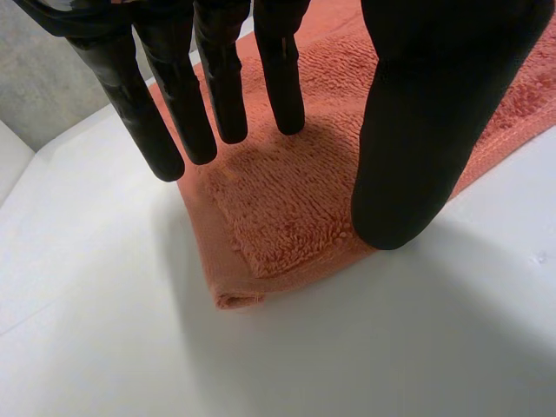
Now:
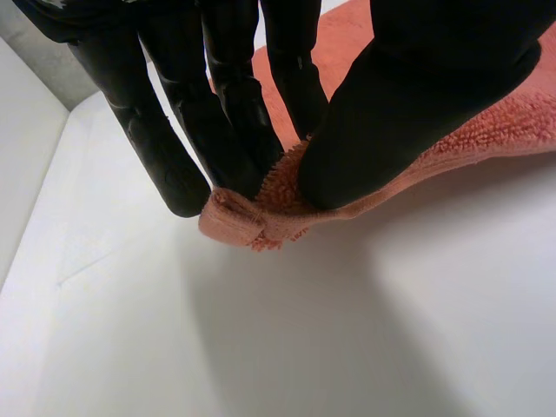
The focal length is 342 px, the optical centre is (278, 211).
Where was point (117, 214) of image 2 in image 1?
[55, 255]
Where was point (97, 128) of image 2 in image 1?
[58, 162]
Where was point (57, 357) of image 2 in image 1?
out of view
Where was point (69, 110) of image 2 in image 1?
[34, 151]
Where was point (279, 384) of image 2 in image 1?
out of view
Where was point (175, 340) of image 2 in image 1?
out of view
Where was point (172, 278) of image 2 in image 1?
[110, 348]
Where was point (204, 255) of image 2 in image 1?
[163, 305]
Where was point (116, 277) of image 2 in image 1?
[30, 352]
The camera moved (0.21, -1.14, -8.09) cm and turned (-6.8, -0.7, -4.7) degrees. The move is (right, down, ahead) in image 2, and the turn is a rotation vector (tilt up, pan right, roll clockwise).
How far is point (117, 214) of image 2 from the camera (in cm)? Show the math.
Same point in image 1: (55, 255)
Lens distortion: small
Corrected for the turn = (55, 255) rotated by (6.8, 0.7, 4.7) degrees = (61, 196)
Shift in x = 61 - 117 = -56 px
Pixels from centre = 61 - 278 = -217 px
Depth = (focal length * move right - pixels from centre * move ahead) / shift = (342 * 0.21 - (-217) * (-8.09)) / (-56) = (71.82 - 1755.53) / (-56) = -1683.71 / (-56) = 30.1 cm
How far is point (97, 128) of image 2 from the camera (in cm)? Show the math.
Same point in image 1: (58, 162)
Lens distortion: small
Corrected for the turn = (58, 162) rotated by (6.8, 0.7, 4.7) degrees = (64, 102)
Shift in x = 64 - 97 = -33 px
Pixels from centre = 64 - 278 = -214 px
Depth = (focal length * move right - pixels from centre * move ahead) / shift = (342 * 0.21 - (-214) * (-8.09)) / (-33) = (71.82 - 1731.26) / (-33) = -1659.44 / (-33) = 50.3 cm
